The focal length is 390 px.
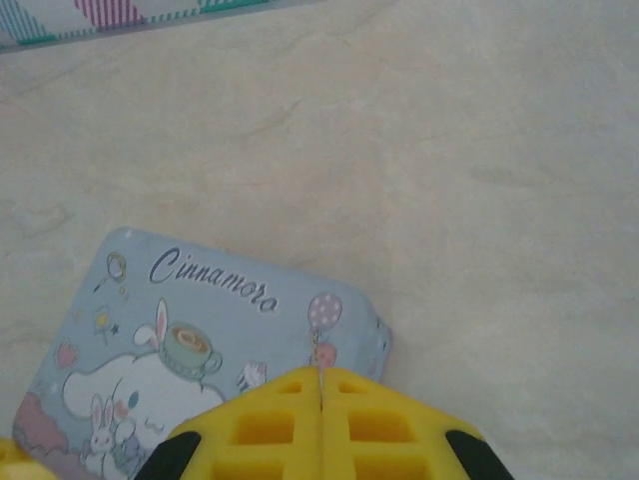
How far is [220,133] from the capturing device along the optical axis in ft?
1.155

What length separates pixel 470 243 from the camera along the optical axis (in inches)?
9.49

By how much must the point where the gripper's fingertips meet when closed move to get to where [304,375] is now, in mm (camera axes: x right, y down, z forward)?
(-4, -6, -7)

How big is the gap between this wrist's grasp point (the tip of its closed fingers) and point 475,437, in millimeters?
40

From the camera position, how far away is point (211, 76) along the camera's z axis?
1.268 feet

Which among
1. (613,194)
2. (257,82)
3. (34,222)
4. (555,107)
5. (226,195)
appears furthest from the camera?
(34,222)

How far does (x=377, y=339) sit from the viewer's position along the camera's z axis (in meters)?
0.192

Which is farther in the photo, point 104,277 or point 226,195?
point 226,195

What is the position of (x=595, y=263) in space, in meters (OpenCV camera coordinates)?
(0.155, 0.012, 0.214)

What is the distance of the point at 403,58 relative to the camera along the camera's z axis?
0.312 meters

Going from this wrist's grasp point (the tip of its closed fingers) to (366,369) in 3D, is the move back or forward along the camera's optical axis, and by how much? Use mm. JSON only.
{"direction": "forward", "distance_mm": 85}

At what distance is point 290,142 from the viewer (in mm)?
320

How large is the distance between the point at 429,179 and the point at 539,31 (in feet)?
0.453

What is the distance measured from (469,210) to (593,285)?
0.256 feet

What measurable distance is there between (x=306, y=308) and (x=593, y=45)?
264mm

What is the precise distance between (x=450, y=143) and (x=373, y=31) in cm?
13.6

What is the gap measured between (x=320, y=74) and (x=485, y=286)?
0.222 m

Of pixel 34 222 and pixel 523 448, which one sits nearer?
pixel 523 448

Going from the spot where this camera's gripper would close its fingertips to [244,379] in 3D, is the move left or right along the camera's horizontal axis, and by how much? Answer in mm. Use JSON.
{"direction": "left", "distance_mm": 34}

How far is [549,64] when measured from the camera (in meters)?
0.267

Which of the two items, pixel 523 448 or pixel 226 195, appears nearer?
pixel 523 448

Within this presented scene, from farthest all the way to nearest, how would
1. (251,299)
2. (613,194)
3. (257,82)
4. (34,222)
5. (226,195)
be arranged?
(34,222) > (257,82) > (226,195) > (613,194) > (251,299)

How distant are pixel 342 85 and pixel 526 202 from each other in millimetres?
172

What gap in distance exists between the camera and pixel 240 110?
1.163ft

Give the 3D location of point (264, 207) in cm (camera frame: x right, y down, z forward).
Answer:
(-3.9, -2.6, 30.4)

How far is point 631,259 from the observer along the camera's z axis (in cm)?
20.9

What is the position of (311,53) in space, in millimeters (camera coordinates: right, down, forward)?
(-3, -168, 351)
